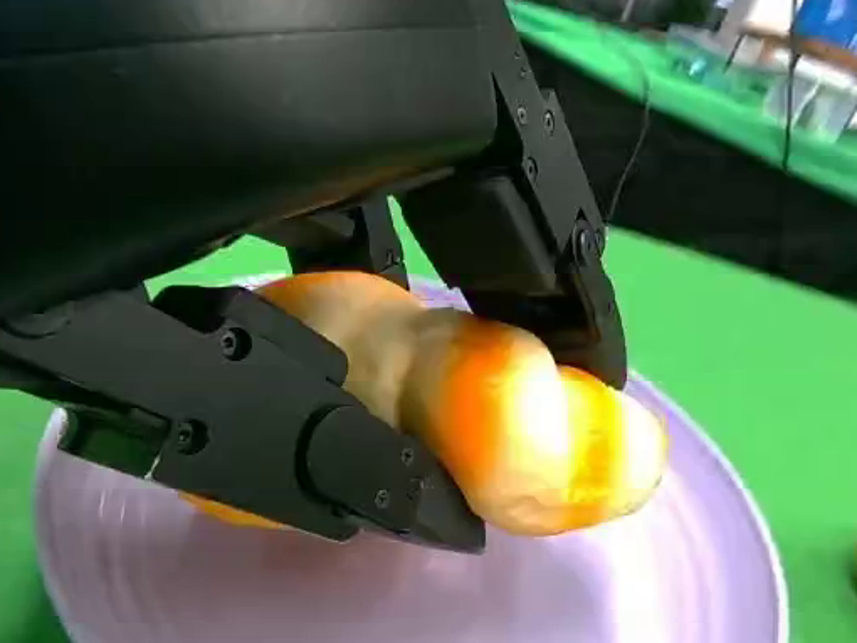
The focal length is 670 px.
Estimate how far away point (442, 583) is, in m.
0.174
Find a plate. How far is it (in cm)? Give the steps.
Location: (636, 630)
Endpoints: (39, 552), (777, 552)
Size in the image = 777 - 39 = 738 px
True size ~ 18.1 cm
Distance = focal length * true size / size in the image = 670 * 18.1 / 738 = 16.4 cm
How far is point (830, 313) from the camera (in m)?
0.484
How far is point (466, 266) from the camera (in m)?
0.130
